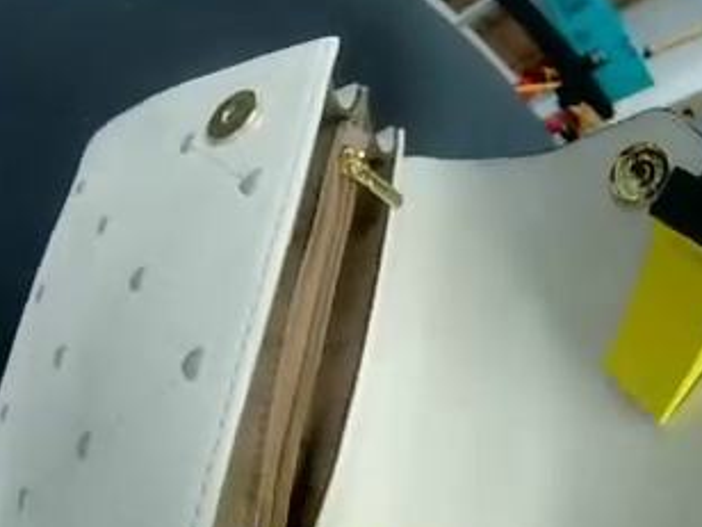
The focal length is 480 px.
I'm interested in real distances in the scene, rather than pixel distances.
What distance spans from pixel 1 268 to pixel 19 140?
0.069 meters

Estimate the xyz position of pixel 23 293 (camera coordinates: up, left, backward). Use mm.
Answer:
(-7, 141, -175)

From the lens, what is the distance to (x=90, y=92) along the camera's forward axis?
0.748ft

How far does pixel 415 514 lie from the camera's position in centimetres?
11.4

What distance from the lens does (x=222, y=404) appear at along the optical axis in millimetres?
96

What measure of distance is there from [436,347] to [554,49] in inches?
50.73

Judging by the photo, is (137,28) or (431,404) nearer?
(431,404)

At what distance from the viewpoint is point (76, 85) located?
0.224m

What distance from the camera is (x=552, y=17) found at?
1113 millimetres

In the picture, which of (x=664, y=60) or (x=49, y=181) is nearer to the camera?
(x=49, y=181)

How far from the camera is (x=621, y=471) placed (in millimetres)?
91

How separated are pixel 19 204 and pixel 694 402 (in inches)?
10.11

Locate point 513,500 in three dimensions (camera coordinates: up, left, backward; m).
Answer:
(-0.057, -0.042, -0.105)

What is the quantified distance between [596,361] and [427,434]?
0.161 feet

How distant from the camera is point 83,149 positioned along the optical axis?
21.5 centimetres

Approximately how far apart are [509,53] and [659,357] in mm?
3297

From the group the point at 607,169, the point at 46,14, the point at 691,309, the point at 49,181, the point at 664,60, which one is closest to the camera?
the point at 691,309

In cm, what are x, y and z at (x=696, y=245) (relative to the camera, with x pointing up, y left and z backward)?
(0.7, -6.7, -7.7)

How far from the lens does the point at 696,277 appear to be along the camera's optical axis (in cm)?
7.9

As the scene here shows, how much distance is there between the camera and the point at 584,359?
10.9 cm

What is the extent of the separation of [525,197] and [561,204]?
12mm

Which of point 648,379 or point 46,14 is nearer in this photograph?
point 648,379

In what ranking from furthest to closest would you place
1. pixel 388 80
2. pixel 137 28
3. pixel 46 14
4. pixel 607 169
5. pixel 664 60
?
pixel 664 60, pixel 388 80, pixel 137 28, pixel 46 14, pixel 607 169
